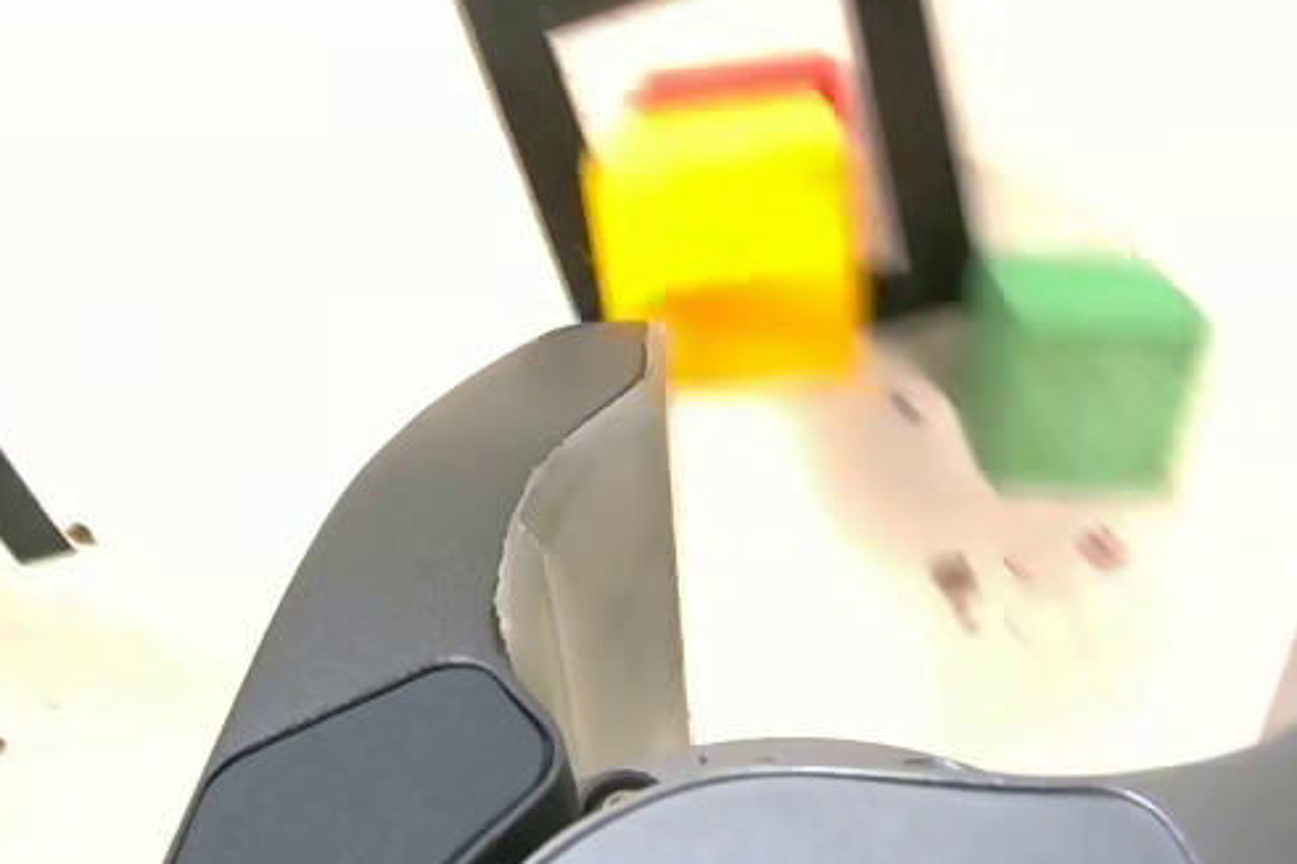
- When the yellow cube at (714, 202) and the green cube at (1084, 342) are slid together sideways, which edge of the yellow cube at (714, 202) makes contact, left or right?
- right
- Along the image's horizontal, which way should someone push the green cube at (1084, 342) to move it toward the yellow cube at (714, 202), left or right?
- left
